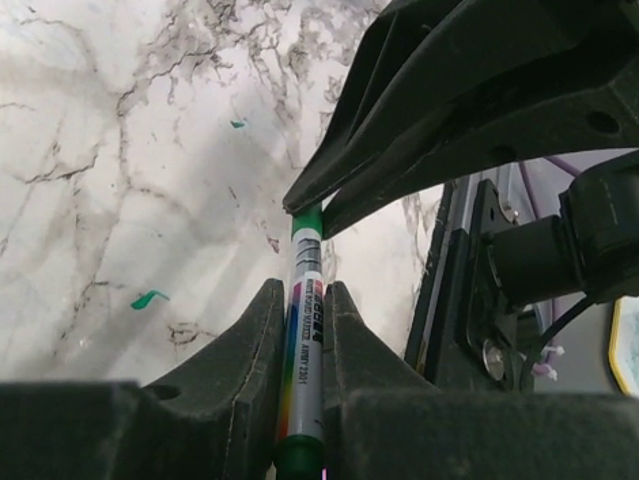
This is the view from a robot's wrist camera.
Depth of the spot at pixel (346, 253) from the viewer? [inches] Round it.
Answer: approx. 12 inches
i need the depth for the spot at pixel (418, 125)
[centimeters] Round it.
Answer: approx. 17 centimeters
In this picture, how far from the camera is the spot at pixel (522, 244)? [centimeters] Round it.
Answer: approx. 40 centimeters
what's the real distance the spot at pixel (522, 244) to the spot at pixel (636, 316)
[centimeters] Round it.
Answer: approx. 52 centimeters
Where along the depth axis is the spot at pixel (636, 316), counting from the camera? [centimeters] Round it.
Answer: approx. 79 centimeters
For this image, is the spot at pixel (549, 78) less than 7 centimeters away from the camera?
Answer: no
